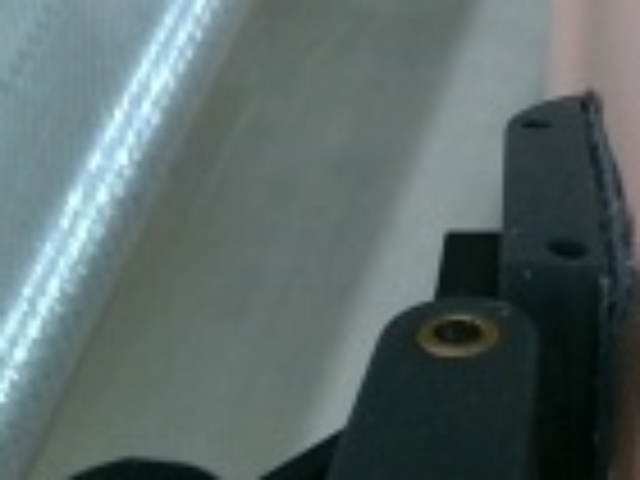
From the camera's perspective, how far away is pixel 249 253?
0.334 metres

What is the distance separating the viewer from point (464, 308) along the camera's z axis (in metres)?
0.077

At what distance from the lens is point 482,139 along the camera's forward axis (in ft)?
1.032

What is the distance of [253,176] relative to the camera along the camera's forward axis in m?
0.344

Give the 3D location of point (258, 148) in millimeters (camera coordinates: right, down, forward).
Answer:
(-19, -32, 348)

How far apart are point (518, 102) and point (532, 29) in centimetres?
2.7

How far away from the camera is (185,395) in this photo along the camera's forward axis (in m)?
0.326

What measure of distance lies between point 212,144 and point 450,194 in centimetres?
9.0

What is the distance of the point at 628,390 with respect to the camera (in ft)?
0.281

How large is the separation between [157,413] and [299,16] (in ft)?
0.467

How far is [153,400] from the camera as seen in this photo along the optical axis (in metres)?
0.330

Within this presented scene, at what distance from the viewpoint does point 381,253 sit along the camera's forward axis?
31.5 centimetres

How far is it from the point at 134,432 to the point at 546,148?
0.254m

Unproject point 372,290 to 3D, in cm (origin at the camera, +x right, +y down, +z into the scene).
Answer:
(1.7, 1.5, 31.2)

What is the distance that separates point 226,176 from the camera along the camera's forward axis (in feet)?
1.143

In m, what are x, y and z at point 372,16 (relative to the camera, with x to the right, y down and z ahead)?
(0.019, -0.079, 0.348)
